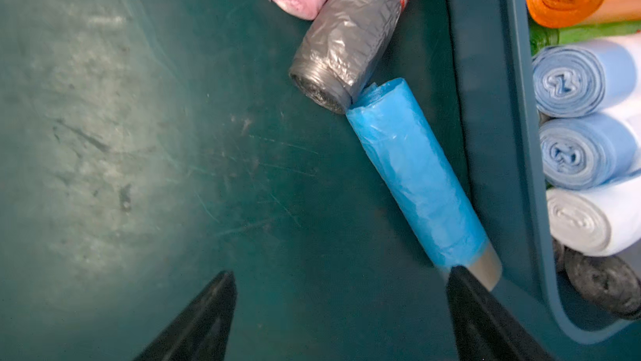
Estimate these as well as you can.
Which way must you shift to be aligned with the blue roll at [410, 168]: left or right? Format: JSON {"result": "right"}
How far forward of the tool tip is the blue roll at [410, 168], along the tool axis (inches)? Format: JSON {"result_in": 3.2}
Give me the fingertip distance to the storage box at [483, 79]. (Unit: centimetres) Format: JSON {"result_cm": 17.1}
